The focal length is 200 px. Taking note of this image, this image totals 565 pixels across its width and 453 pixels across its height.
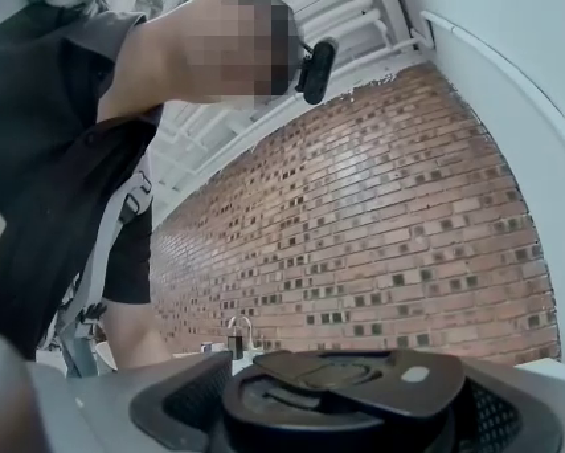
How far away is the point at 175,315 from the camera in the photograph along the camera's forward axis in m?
1.833

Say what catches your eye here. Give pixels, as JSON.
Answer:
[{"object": "lid", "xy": [331, 383]}]

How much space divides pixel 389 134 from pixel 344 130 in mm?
297

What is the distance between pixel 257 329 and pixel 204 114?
5.992 ft

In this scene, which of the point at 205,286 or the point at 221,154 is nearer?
the point at 205,286

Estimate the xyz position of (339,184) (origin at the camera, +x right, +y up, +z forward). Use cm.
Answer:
(28.5, 22.1, 101.0)

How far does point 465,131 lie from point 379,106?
533 mm

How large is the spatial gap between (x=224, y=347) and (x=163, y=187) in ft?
9.176

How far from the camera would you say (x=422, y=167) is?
0.740 m

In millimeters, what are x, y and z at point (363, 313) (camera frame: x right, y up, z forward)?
(312, -344, 699)

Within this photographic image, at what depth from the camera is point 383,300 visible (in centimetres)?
66.5

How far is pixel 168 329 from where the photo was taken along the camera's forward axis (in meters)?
1.886

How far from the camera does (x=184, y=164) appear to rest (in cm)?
224.0

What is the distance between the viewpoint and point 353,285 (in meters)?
0.768

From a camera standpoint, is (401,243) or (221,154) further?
(221,154)

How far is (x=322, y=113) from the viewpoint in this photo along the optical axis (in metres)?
1.356

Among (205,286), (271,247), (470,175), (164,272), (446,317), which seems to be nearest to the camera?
(446,317)

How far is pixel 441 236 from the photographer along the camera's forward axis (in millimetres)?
598
